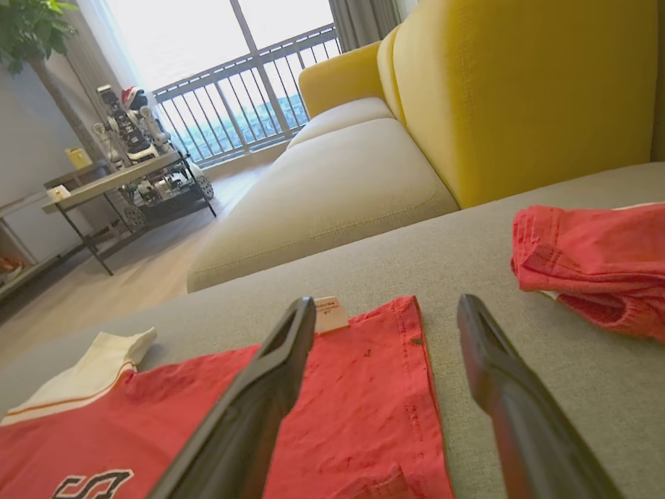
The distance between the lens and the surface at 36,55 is 2.958 metres.
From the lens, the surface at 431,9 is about 0.603 metres away.
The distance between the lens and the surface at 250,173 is 3.619 metres.
